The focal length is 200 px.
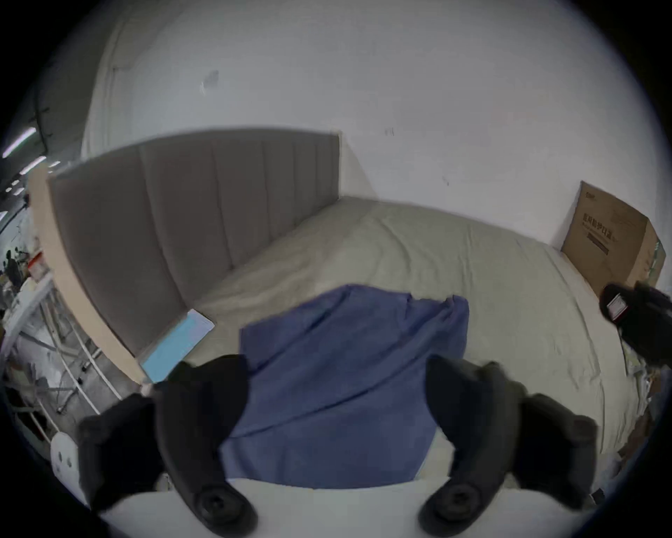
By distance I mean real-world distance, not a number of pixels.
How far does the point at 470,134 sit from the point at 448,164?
0.214 meters

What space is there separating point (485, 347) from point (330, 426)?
0.946 feet

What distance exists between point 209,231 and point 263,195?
0.636ft

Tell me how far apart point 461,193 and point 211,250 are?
111.8 cm

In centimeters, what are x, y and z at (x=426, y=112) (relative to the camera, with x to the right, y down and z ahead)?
(44.3, -77.3, 71.4)

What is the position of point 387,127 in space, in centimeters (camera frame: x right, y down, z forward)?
(25.9, -72.7, 82.6)

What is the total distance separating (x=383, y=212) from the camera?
0.833 m

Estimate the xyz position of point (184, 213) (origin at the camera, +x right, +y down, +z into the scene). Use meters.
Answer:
(-0.274, -0.102, 0.284)

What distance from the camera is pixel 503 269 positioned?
19.11 inches

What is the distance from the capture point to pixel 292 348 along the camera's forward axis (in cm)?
26.9

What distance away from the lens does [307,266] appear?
474 millimetres

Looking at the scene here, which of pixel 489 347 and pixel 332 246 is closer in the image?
pixel 489 347

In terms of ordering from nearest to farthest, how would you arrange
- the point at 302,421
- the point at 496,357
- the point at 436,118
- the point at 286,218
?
1. the point at 302,421
2. the point at 496,357
3. the point at 286,218
4. the point at 436,118

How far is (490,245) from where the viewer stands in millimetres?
621

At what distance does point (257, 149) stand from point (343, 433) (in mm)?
579

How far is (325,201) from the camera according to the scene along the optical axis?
2.909 ft

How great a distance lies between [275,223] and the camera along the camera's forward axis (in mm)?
582

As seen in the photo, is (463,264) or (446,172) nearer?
(463,264)

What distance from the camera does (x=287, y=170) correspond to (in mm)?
557

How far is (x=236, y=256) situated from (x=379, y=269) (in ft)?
1.157

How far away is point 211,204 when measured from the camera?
1.117 ft

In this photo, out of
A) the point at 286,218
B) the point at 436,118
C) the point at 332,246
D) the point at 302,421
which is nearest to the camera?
the point at 302,421

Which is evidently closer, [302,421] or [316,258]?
[302,421]
